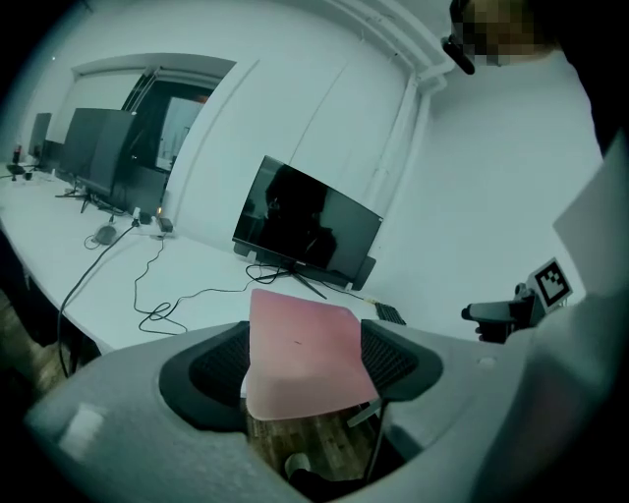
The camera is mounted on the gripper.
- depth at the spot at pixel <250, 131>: 24.8 inches.
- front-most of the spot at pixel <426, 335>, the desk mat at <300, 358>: The spot at pixel <426, 335>.
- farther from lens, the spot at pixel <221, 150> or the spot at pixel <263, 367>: The spot at pixel <221, 150>.
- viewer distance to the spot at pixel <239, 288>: 18.3 inches.
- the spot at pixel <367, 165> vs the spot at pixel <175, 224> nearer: The spot at pixel <175, 224>.
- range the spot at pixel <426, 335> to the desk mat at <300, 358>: 13.3 inches.
